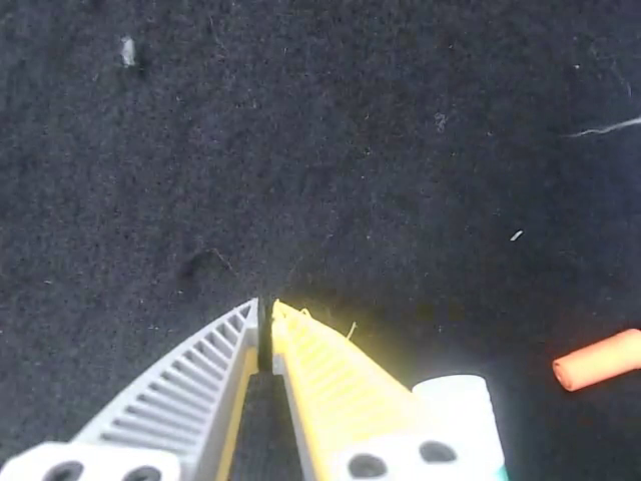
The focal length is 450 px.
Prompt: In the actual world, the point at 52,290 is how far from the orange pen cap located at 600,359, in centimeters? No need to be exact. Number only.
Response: 16

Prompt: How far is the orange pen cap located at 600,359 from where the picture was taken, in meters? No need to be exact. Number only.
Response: 0.13

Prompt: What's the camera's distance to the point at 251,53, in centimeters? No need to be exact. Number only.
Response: 14

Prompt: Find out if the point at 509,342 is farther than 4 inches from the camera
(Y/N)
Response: Y.

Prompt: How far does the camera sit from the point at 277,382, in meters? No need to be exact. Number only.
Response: 0.13

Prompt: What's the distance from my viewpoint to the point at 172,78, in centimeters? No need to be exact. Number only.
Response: 14

